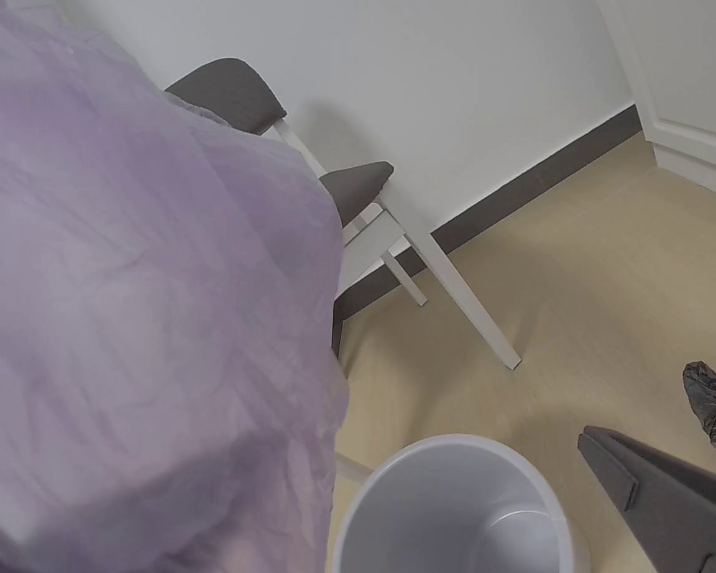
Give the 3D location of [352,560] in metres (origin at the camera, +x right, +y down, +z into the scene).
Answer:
(-0.019, 0.281, 0.276)

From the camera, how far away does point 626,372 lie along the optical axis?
14.89 inches

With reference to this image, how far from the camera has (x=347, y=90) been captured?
74.2 cm

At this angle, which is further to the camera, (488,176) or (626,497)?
(488,176)

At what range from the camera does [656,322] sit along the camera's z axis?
382 millimetres

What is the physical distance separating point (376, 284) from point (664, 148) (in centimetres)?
89.9

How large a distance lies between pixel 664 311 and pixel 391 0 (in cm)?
88.9

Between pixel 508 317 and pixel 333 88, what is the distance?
697mm

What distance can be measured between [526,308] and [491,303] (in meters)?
0.094

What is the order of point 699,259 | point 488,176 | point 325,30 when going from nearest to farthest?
point 699,259, point 325,30, point 488,176

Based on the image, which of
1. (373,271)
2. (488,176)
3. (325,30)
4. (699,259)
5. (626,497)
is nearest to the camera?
(626,497)

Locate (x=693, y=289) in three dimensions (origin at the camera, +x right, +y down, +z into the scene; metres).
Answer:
(0.551, 0.011, 0.353)

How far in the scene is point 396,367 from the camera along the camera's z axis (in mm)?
785

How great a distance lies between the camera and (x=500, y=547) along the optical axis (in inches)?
13.88

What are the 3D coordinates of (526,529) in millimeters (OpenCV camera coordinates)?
(217, 345, 344)

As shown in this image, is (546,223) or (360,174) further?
(546,223)

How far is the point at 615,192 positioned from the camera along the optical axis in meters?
0.621

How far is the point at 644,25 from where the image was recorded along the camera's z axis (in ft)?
1.054

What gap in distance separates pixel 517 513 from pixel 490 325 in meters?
0.294

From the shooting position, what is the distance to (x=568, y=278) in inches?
22.82

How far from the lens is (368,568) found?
0.918 feet

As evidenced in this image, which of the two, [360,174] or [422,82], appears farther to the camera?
[422,82]

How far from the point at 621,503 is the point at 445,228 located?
36.17 inches
